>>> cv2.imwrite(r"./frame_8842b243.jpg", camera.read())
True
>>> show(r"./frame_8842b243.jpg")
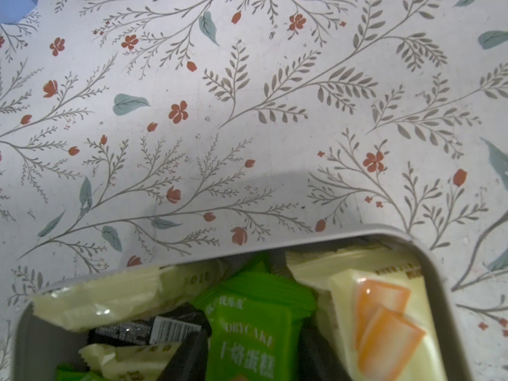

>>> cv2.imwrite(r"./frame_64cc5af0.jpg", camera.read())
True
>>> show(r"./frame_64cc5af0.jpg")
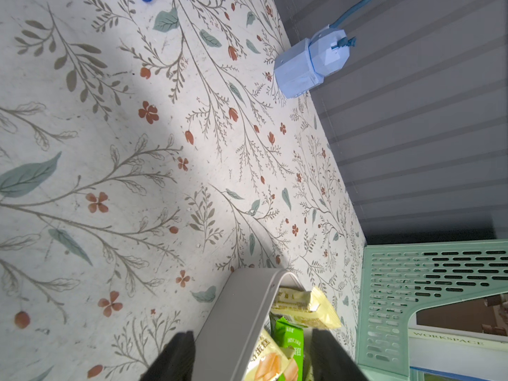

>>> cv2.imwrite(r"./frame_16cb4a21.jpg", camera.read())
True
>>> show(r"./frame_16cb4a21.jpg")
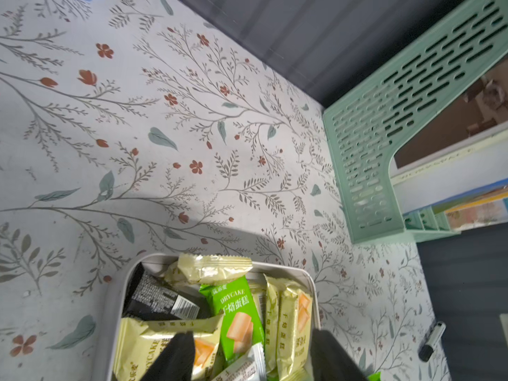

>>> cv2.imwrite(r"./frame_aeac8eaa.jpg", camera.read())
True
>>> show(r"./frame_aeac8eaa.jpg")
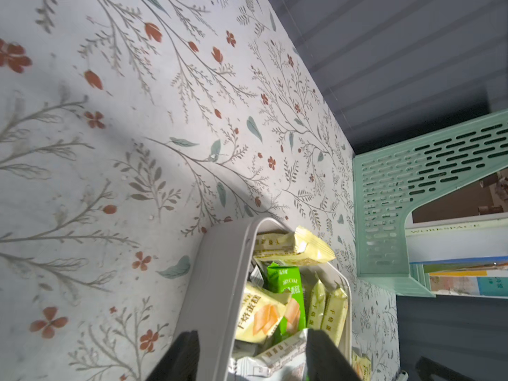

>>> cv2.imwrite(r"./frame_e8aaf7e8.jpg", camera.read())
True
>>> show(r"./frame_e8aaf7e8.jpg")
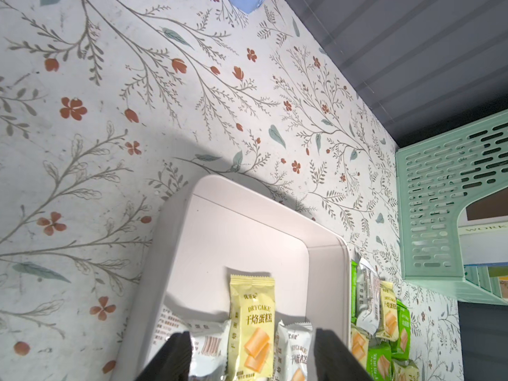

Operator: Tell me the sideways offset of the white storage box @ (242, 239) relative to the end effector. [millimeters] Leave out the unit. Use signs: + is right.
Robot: -7
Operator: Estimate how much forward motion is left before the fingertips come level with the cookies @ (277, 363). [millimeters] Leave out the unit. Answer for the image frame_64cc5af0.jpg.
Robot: 72
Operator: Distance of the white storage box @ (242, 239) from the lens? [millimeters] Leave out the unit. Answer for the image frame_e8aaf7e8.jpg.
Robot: 236
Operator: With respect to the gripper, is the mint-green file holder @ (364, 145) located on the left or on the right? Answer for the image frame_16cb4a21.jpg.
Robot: right
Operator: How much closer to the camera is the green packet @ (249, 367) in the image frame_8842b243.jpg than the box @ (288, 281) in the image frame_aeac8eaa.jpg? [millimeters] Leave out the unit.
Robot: 161
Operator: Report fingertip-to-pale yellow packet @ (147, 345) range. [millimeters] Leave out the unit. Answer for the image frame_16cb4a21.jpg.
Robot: 103
